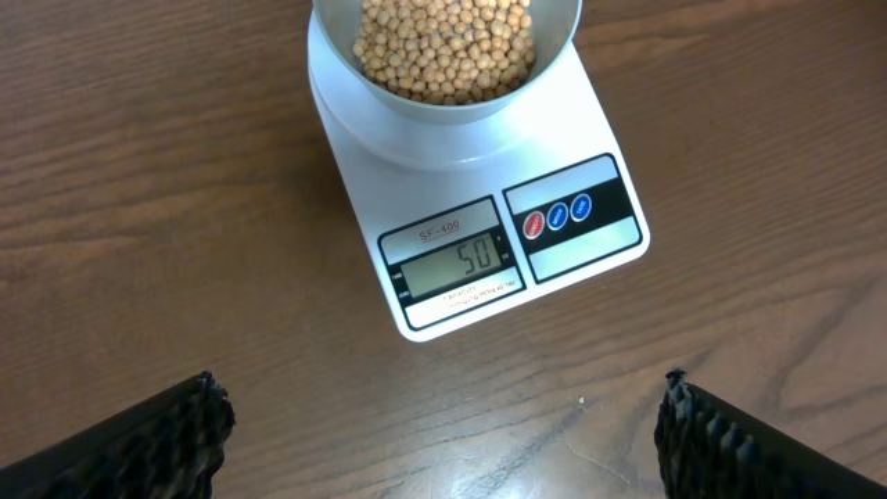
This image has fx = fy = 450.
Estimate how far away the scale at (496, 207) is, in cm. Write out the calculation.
Real size ≈ 15.2 cm
Edges: (346, 186), (595, 96)
Size in the image = sqrt((595 - 346)^2 + (186 - 96)^2) = 265 px
Distance = focal length * real size / size in the image = 450 * 15.2 / 265 = 25.8 cm
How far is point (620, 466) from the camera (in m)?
0.257
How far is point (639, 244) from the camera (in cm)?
25.9
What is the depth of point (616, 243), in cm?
25.8
